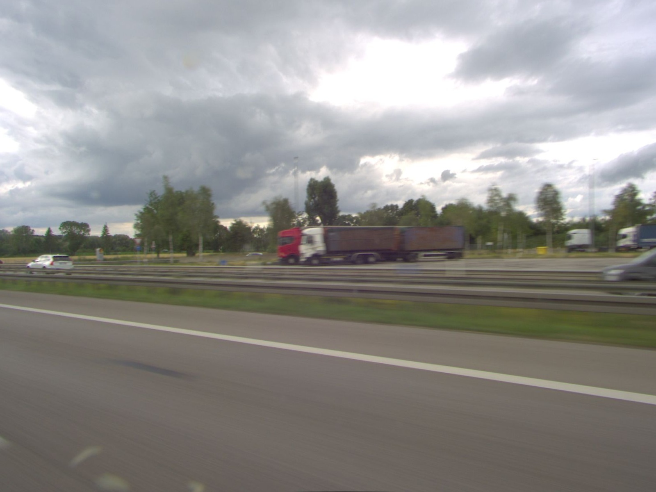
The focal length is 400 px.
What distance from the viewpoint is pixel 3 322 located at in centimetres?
951

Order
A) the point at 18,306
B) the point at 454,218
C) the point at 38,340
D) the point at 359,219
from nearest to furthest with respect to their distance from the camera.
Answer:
1. the point at 38,340
2. the point at 18,306
3. the point at 454,218
4. the point at 359,219

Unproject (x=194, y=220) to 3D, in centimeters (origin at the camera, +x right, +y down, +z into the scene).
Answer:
(-1672, -303, 5152)

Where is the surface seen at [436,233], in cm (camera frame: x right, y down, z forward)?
(1180, -125, 4308)

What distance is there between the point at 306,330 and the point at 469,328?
3.28 m

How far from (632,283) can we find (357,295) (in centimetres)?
748

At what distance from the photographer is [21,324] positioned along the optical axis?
30.4ft

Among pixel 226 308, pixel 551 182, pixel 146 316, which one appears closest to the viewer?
pixel 146 316

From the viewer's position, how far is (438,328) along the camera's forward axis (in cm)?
814

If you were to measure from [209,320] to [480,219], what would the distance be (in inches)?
2488

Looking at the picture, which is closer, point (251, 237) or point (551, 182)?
point (551, 182)

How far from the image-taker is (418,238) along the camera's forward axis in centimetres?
4280

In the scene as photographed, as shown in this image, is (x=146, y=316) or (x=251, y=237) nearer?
(x=146, y=316)

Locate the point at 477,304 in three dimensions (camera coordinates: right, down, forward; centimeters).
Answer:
(308, 115, 817)

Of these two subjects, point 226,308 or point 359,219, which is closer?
point 226,308

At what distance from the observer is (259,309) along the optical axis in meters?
11.1

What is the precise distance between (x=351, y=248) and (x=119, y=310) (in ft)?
103

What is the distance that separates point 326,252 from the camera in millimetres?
41531

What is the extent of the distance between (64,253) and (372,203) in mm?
41453

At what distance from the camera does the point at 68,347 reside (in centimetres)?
677

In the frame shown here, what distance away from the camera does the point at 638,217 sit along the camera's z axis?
6818cm

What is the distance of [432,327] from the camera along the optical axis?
826 cm

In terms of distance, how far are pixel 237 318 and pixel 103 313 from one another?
3760 millimetres
